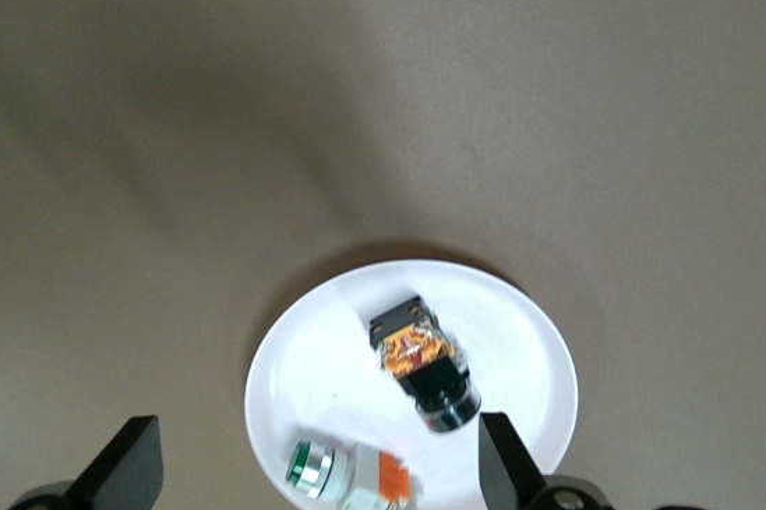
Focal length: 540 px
Tell the distance of the fingers tips to the switch. Tell me briefly. I estimate 12.1 cm.
The plate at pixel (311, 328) is to the right of the end effector, true? nope
Give the along-axis distance from the fingertip plane to the plate. Tell me briefly. 13.3 cm from the fingertips.
